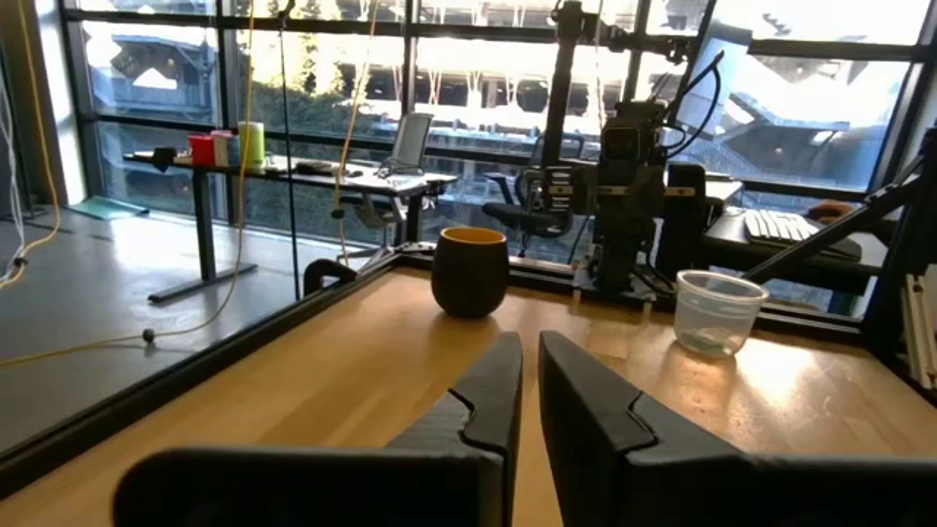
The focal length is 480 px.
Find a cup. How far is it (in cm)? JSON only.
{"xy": [470, 258], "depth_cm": 59.3}
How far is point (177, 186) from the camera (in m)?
3.996
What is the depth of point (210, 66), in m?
3.637
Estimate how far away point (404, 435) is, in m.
0.061
